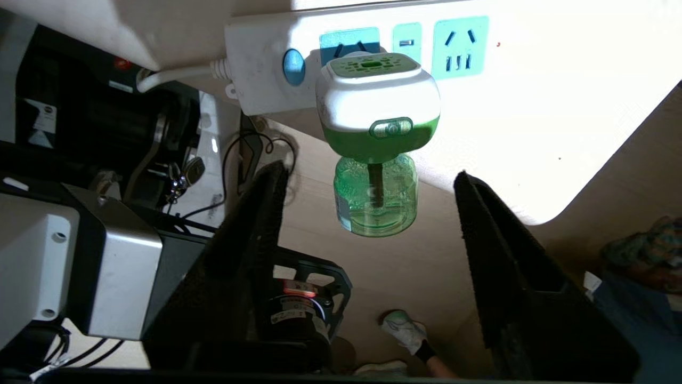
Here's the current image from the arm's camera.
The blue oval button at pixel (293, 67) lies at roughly 0.197 m from the camera.
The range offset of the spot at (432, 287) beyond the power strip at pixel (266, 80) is 1.285 m.
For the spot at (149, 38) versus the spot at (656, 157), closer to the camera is the spot at (149, 38).
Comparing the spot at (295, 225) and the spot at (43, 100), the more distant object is the spot at (295, 225).
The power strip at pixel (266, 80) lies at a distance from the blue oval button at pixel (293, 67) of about 0.018 m.
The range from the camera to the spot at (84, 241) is 0.349 m.
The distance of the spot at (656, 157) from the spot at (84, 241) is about 1.801 m.
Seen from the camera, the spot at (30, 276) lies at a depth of 0.325 m.
